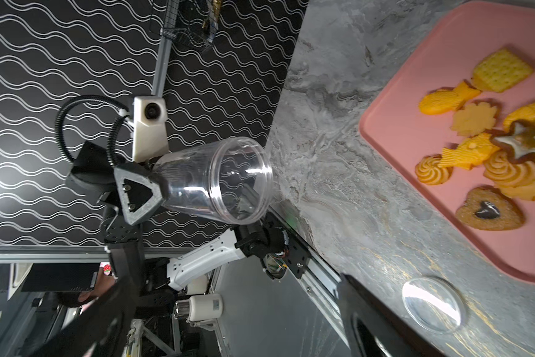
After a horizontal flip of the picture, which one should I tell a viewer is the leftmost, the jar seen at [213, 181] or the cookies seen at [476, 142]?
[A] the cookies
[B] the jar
A

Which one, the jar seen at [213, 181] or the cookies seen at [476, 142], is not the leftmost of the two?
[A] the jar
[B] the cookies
B

